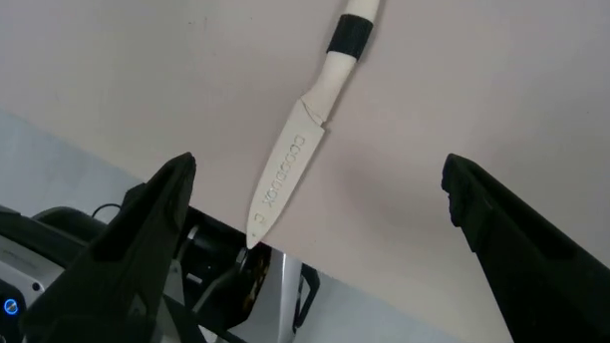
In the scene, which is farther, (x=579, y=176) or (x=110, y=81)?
(x=110, y=81)

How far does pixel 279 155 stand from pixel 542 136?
166mm

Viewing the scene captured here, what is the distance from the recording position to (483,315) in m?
0.219

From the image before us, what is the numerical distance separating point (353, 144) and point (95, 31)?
212 millimetres

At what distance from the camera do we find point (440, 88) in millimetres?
206

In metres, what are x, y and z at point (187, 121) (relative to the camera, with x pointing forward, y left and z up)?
(0.235, 0.086, 0.037)

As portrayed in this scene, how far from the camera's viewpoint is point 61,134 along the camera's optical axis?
0.255 metres

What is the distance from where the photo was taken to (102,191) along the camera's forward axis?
3.607 feet

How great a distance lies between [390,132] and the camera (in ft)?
0.703

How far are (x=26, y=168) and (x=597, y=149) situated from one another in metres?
1.515

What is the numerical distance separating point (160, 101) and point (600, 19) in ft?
0.931

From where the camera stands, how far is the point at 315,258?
23.2 cm

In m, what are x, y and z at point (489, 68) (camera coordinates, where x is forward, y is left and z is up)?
(0.201, -0.114, 0.064)

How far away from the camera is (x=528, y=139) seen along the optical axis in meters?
0.202

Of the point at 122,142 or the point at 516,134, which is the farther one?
the point at 122,142

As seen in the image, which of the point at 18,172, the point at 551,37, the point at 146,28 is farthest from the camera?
the point at 18,172

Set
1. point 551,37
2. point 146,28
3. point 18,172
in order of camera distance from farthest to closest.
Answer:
point 18,172 > point 146,28 > point 551,37

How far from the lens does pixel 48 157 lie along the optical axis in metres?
1.112

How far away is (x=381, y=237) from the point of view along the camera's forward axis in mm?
223

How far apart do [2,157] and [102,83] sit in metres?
1.307

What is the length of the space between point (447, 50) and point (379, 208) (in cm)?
11.0

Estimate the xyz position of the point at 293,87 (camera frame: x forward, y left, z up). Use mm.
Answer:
(220, 8, 57)

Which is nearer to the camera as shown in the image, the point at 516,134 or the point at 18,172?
the point at 516,134
